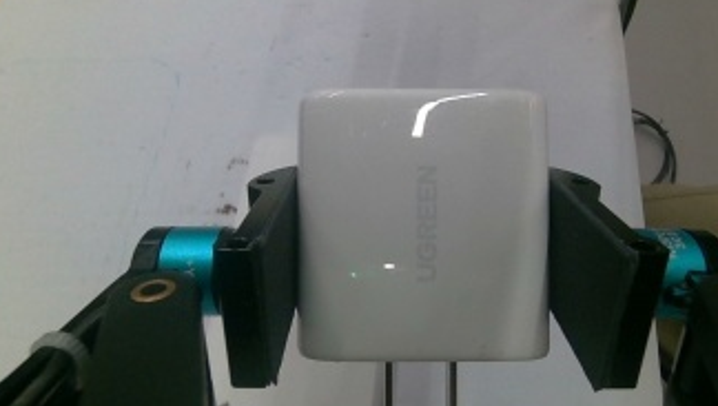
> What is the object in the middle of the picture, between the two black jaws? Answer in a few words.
A white wall charger
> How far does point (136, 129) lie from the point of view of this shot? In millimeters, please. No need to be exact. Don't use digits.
Three hundred thirty-eight millimetres.
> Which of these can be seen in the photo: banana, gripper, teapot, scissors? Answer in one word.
Gripper
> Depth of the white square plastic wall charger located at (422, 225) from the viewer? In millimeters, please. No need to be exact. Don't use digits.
Ninety-one millimetres.
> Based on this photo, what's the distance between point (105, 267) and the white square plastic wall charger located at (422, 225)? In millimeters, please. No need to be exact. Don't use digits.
Two hundred sixty-nine millimetres.
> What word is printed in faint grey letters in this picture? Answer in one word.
UGREEN
